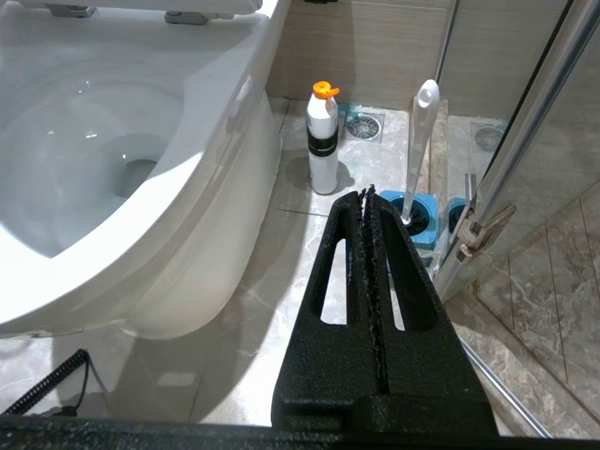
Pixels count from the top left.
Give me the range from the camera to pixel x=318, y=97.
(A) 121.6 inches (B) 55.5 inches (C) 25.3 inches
(C)
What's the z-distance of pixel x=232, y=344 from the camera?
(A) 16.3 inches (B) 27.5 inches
(B)
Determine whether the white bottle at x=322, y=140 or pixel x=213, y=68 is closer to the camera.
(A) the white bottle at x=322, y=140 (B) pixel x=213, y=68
(B)
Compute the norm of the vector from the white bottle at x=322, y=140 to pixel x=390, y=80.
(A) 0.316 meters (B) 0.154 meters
(A)
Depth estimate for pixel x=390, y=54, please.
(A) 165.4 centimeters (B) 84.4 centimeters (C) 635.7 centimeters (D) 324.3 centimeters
(B)
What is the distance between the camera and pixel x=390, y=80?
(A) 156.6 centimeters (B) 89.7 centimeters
(B)
